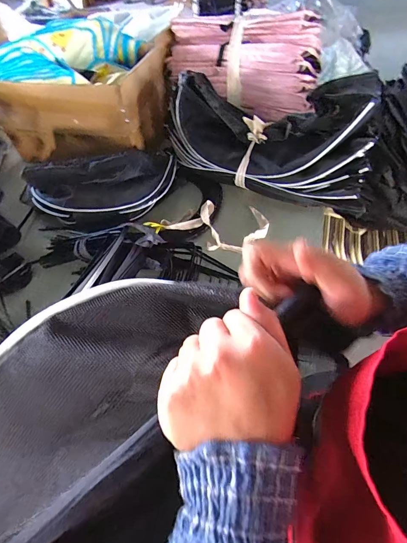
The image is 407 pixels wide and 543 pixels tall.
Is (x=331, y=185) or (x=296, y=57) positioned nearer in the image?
(x=331, y=185)

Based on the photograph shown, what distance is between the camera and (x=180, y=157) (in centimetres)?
101.2

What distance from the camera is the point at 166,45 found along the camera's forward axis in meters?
1.197

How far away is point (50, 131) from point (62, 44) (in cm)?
30.2

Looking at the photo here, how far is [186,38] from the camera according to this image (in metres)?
1.144

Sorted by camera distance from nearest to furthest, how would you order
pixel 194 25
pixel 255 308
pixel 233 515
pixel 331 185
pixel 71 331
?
1. pixel 233 515
2. pixel 255 308
3. pixel 71 331
4. pixel 331 185
5. pixel 194 25

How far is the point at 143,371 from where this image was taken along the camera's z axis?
0.265 metres

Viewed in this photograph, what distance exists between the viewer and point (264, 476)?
0.595ft

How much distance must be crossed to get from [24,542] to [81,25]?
4.646ft

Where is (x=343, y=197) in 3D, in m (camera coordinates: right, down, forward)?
(0.422, -0.223, 0.906)

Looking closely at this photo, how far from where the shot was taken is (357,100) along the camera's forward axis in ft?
2.505

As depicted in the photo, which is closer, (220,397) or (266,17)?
(220,397)

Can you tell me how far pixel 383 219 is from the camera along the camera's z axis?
1.210 meters

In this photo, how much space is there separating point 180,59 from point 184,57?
0.017 m

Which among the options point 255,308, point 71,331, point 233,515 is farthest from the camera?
point 71,331

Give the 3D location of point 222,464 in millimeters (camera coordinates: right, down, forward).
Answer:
(11, 113, 186)

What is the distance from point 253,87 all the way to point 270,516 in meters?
1.199

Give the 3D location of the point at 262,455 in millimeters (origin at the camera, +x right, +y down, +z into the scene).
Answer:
(35, 107, 184)

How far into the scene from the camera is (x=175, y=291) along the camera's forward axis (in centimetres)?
27.9

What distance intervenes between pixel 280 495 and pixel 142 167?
856 mm

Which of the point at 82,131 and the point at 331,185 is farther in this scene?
the point at 82,131

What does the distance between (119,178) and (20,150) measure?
1.992 ft

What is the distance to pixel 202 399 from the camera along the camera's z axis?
0.631ft
